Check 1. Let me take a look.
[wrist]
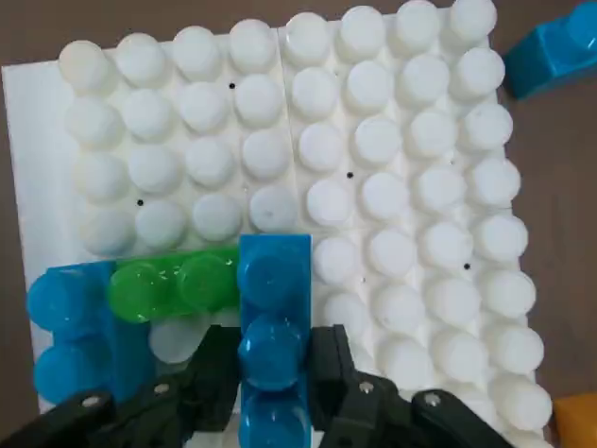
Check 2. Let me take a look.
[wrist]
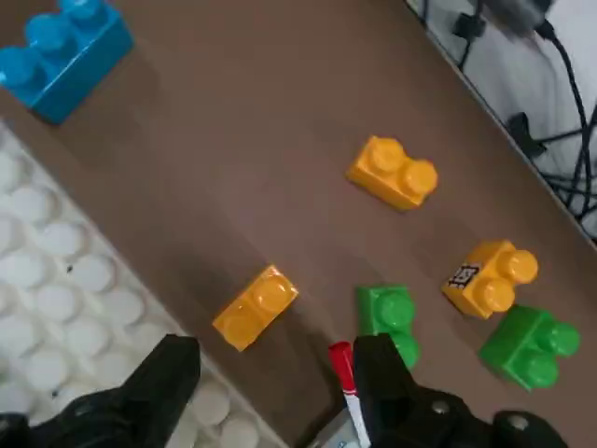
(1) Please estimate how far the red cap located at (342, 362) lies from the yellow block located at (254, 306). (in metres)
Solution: 0.074 m
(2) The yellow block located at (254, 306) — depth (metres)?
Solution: 0.263 m
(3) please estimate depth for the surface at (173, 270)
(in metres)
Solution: 0.295 m
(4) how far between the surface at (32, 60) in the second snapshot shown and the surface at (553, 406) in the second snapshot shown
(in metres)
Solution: 0.519 m
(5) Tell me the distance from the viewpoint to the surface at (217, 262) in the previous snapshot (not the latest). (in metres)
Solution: 0.163 m
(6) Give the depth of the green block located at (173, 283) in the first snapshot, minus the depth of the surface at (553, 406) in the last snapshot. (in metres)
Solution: -0.173 m
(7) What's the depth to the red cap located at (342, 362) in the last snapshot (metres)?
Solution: 0.257 m
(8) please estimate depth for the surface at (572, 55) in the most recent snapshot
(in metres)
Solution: 0.375 m
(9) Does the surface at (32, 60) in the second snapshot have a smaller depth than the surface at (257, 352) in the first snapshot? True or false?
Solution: False
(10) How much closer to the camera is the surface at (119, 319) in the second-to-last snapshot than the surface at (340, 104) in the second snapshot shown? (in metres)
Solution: 0.156 m
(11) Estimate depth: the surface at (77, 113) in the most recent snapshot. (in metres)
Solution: 0.293 m
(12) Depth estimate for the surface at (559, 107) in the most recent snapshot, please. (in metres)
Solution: 0.370 m
